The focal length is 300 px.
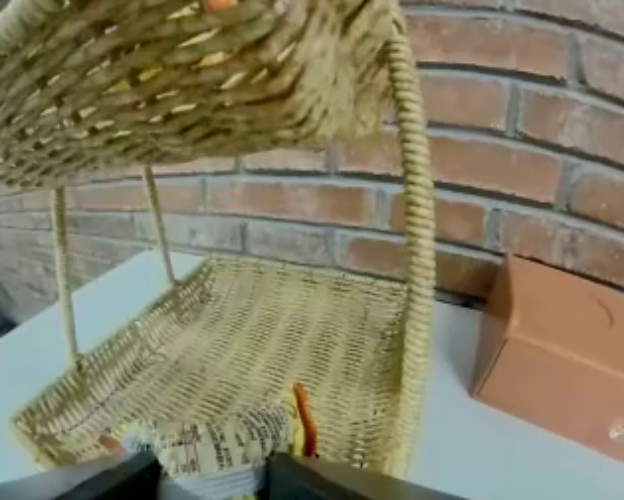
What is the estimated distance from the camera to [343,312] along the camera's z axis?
275 mm

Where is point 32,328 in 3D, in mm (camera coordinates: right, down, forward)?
(-346, 88, 260)

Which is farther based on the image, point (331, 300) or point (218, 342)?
point (331, 300)

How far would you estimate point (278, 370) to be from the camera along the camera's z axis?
0.723 ft

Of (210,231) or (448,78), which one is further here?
(210,231)

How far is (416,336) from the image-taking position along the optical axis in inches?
3.56

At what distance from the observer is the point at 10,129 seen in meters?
0.057

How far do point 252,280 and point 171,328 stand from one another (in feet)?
0.319

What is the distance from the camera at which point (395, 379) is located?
0.191 m

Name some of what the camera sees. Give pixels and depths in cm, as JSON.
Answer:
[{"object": "small printed snack packet", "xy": [205, 481], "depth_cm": 7.5}]

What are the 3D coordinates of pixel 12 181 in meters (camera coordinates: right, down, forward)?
(-0.117, -0.036, 0.084)

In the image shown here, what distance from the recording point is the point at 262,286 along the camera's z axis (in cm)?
30.0

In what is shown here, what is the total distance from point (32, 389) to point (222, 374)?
0.196m

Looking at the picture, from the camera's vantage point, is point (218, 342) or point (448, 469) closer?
point (448, 469)

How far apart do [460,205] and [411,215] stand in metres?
0.275

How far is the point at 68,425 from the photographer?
0.433ft

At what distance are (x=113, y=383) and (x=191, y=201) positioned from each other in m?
0.317

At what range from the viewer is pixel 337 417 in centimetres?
18.5
